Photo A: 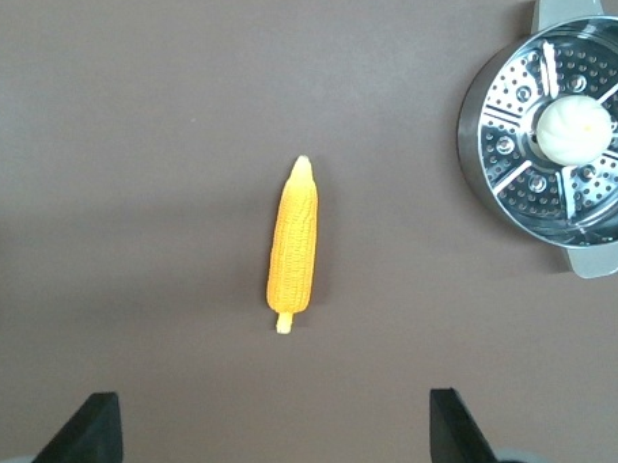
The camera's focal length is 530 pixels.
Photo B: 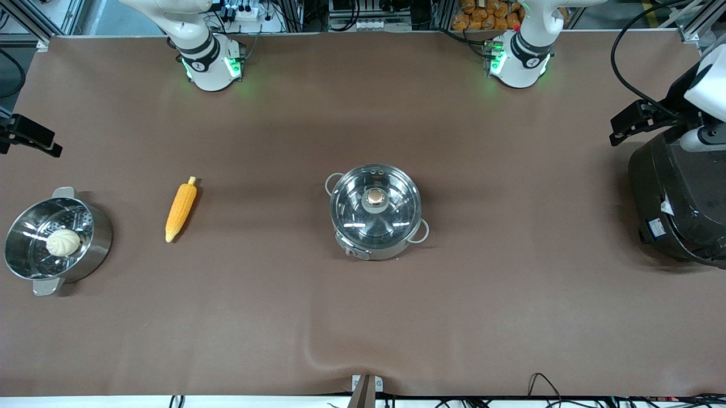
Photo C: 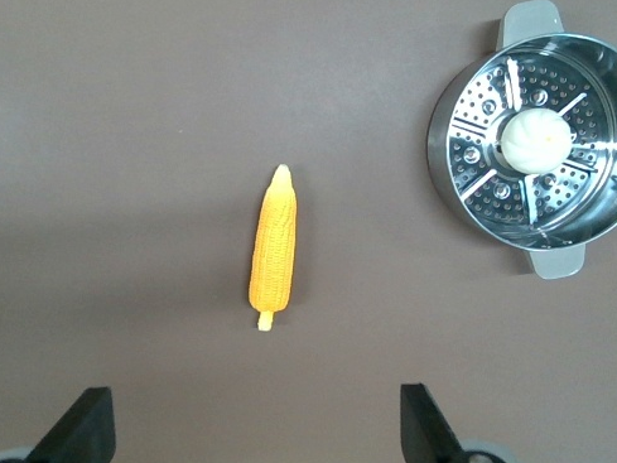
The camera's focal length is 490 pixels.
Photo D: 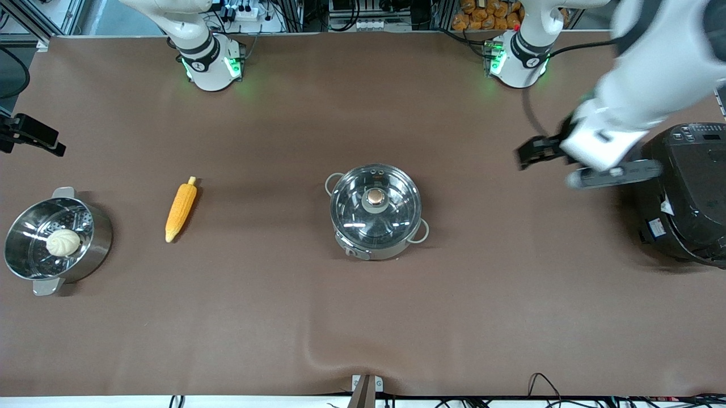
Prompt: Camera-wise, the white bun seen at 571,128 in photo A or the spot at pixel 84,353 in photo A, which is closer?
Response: the white bun seen at 571,128 in photo A

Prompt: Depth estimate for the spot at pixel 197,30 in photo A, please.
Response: 580 millimetres

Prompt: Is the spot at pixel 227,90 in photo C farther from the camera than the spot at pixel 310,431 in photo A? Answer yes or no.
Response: no

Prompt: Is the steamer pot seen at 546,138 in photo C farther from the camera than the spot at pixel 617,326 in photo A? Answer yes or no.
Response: no

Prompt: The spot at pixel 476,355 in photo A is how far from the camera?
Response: 659 millimetres

